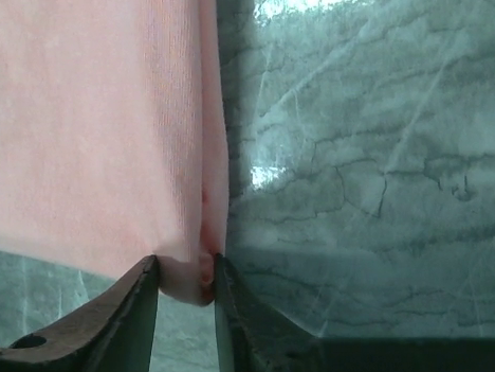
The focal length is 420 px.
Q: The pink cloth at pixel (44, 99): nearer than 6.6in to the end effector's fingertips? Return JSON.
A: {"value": true}
